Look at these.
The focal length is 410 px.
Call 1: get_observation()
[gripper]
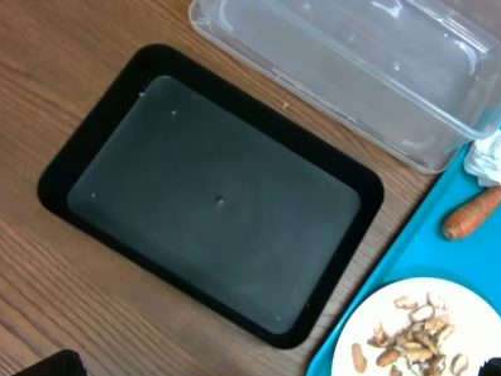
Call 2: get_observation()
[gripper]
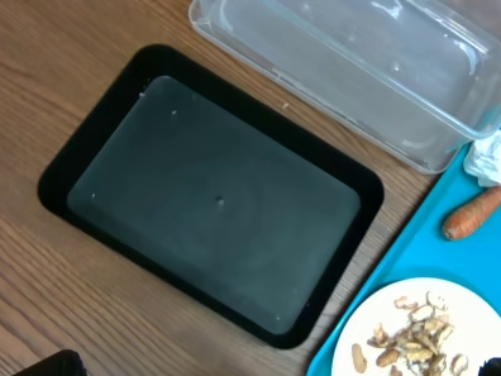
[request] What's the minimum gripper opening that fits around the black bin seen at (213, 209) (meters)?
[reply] 0.191 meters.
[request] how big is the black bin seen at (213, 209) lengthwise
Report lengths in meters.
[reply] 0.278 meters.
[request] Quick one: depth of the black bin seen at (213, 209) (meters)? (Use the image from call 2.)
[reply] 0.397 meters.
